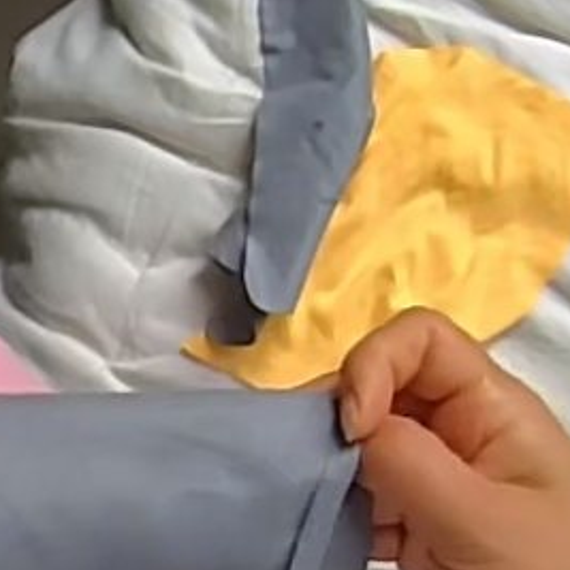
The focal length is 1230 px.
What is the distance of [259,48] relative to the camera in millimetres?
503

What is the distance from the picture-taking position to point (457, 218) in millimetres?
508

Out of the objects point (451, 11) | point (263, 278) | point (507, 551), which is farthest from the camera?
point (451, 11)

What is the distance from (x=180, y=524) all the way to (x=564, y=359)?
0.254 m

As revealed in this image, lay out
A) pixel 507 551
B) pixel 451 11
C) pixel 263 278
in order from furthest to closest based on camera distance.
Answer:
pixel 451 11 → pixel 263 278 → pixel 507 551

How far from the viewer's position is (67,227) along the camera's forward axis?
514 millimetres

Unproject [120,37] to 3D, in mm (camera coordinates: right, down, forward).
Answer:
(-71, -107, 529)

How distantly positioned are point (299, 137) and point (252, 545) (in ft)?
0.697

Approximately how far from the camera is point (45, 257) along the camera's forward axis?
51.5 centimetres

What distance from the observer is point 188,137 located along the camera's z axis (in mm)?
502

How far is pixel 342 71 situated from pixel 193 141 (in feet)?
0.220

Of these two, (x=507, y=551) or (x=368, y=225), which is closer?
(x=507, y=551)

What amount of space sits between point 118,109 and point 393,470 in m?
0.248

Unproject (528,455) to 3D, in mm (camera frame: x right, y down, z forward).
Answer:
(62, 43, 316)

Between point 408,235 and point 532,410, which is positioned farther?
point 408,235

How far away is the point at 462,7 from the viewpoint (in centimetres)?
51.5

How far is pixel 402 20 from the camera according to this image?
0.508 metres

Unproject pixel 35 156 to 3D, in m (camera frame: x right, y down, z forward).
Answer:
(-0.109, -0.056, 0.530)

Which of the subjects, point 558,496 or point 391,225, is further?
point 391,225

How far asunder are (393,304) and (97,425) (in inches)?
8.83

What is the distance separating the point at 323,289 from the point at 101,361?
9.6 centimetres

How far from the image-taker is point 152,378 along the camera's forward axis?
0.501 metres

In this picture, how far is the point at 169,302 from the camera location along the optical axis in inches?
19.72
